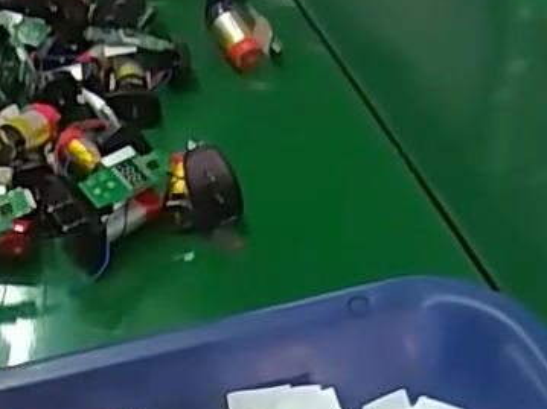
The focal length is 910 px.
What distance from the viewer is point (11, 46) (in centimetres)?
43.1

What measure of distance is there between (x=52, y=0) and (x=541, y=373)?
29.9 cm

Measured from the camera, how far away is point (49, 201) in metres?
0.340

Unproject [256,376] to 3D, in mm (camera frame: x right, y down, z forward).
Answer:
(-5, 54, 287)

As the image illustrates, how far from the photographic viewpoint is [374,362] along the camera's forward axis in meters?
0.297

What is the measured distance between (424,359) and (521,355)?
0.033 meters

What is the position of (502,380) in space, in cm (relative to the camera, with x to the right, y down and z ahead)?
(6.9, 5.4, 28.1)

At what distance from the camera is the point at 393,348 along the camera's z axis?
298mm

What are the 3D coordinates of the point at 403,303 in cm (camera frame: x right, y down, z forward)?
(4.2, 3.2, 29.8)

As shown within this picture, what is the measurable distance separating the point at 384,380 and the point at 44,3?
266 millimetres

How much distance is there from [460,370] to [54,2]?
0.904 feet

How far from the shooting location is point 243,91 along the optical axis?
455 millimetres

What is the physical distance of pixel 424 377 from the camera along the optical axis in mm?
297

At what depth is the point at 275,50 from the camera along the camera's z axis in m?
0.460

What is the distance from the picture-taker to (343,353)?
0.968 ft

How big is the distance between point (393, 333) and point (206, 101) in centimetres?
19.6

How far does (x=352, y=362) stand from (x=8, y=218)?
13.9cm

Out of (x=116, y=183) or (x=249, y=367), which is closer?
(x=249, y=367)

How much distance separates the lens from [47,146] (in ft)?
1.250
